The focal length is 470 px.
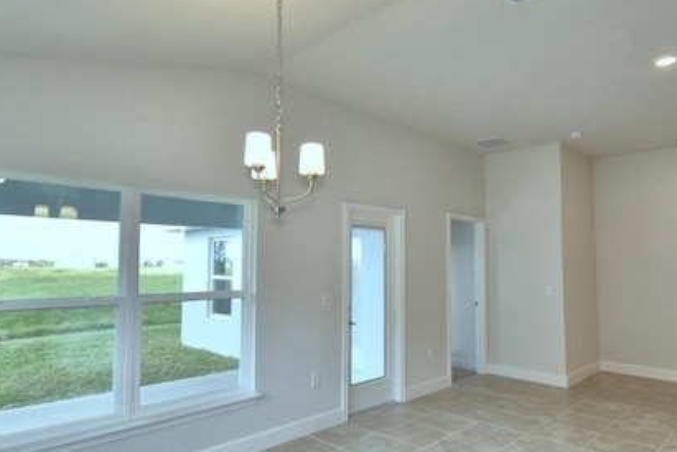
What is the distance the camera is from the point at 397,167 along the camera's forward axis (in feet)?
16.8

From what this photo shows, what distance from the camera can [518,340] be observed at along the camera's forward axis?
5911 millimetres

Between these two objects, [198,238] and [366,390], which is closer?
[198,238]

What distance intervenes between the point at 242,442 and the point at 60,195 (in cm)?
220

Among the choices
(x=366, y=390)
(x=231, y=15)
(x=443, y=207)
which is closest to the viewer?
(x=231, y=15)

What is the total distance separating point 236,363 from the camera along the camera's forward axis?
3.78m

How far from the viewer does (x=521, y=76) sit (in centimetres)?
372

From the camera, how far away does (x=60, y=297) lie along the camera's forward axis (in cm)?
298

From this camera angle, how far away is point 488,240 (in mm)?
6299

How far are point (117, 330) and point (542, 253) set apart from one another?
189 inches

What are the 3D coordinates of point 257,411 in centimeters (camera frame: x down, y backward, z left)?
(149, -372, 64)

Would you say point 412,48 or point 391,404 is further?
point 391,404

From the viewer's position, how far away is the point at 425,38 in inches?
124

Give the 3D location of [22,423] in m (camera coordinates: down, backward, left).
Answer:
(1.18, -2.83, 1.87)

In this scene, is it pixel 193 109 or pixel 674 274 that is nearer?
pixel 193 109

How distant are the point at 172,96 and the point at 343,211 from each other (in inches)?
71.4

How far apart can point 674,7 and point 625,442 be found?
328 centimetres

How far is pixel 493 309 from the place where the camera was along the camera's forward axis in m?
6.19

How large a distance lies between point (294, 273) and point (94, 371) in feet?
5.39

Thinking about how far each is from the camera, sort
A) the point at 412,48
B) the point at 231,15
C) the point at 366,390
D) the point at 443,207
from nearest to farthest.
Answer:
the point at 231,15 < the point at 412,48 < the point at 366,390 < the point at 443,207

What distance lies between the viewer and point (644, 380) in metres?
5.76

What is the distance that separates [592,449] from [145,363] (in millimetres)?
3492

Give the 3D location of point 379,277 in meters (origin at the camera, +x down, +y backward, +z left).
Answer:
(0.57, -5.01, -0.46)
